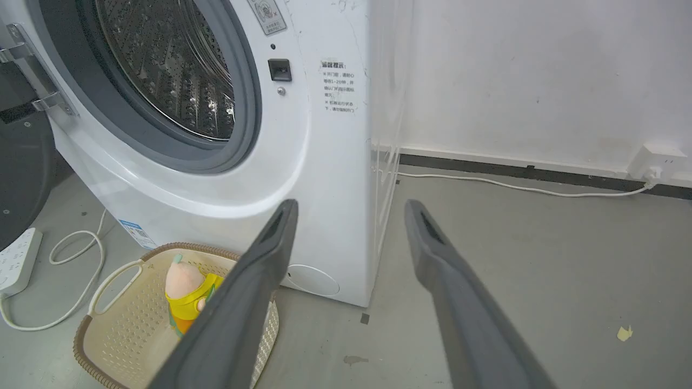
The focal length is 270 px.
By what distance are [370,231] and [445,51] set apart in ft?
1.782

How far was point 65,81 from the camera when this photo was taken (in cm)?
37.6

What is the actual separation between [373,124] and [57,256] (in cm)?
100.8

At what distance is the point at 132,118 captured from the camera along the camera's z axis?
0.440 metres

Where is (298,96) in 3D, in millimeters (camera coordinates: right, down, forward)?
(-48, -103, 282)

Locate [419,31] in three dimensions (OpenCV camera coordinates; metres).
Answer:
(0.189, -0.399, 0.648)

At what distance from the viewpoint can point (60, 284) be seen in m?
0.659

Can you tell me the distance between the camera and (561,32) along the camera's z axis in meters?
0.561

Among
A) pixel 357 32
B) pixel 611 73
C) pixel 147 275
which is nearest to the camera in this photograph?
pixel 357 32

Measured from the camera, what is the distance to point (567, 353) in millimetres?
471

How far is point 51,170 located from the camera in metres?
0.426

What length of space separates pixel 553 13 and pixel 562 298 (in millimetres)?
612

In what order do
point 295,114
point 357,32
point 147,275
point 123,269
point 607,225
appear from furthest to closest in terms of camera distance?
point 607,225
point 147,275
point 123,269
point 295,114
point 357,32

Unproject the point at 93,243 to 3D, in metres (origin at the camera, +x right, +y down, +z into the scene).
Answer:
(-0.734, 0.150, 0.755)

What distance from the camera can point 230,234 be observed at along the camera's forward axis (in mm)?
487

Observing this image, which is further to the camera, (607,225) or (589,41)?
(607,225)

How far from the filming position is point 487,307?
67 millimetres

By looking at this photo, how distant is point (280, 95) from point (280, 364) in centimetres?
48.3

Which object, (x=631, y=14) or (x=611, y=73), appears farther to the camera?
(x=611, y=73)

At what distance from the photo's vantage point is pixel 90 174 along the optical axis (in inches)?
19.84

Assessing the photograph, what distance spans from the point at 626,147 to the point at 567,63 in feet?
0.997

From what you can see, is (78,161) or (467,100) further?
(467,100)

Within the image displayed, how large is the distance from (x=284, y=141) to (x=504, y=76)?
2.031 feet
